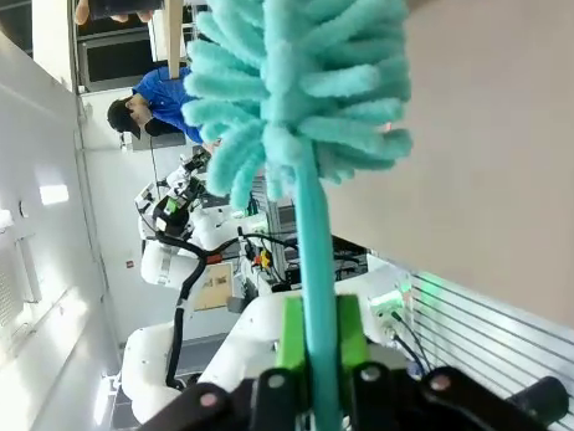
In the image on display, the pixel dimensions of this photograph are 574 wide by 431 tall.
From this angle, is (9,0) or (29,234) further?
(9,0)

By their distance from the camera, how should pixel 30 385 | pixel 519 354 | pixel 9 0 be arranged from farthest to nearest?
pixel 9 0, pixel 30 385, pixel 519 354

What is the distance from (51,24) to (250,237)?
16.378 feet

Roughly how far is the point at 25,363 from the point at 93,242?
3050mm

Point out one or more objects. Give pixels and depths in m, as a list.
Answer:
- teal duster [302, 40]: 0.118 m

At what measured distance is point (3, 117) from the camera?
328.9cm

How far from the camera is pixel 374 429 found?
87 millimetres

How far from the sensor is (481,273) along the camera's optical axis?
21.82 inches

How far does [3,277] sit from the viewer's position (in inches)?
113.99

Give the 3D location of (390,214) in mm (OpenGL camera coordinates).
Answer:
(185, 2, -789)

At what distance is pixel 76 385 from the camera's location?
4054 mm

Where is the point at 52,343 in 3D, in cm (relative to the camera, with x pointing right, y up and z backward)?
(-214.4, -120.3, -367.6)

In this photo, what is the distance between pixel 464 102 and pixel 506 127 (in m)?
0.081

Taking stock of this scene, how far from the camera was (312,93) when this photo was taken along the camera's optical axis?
0.119 meters

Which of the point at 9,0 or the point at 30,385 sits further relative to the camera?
the point at 9,0

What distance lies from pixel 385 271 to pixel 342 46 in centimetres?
99.6

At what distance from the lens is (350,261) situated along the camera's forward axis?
246.9cm

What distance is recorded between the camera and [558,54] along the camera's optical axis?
361mm
